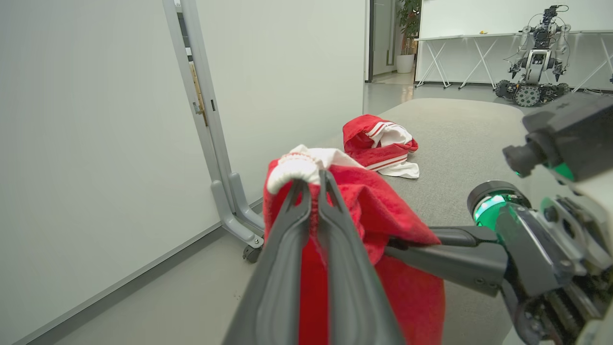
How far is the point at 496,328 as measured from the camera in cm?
33.6

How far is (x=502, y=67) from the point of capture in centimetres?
283.9

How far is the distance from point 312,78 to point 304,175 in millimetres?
1034

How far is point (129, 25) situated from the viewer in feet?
1.730

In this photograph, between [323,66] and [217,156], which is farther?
[323,66]

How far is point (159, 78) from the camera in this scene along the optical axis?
0.602 meters

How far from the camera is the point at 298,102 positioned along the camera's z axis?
3.296ft

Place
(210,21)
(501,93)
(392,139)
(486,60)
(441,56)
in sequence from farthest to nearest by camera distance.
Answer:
(441,56), (486,60), (501,93), (210,21), (392,139)

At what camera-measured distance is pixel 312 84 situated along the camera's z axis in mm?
1047

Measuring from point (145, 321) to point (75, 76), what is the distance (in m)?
0.617

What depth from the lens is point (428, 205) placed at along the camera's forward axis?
410mm

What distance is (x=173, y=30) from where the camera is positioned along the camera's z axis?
1.976 ft

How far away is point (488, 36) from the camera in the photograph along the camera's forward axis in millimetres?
2817

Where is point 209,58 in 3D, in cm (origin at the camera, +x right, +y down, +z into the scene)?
(-28.7, -31.8, 68.6)

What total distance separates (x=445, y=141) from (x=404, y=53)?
4.916m

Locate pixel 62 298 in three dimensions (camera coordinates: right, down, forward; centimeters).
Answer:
(-59.5, 32.3, 52.8)

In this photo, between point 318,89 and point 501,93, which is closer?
point 318,89

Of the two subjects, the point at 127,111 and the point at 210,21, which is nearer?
the point at 127,111

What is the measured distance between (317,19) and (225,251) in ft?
3.242

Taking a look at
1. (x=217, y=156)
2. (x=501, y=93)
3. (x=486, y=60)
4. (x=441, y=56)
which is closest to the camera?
(x=217, y=156)

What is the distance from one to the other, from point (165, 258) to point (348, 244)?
32.77 inches

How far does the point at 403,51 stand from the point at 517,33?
2.443 meters

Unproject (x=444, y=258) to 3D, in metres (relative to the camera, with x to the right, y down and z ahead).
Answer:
(0.079, 0.054, 0.134)
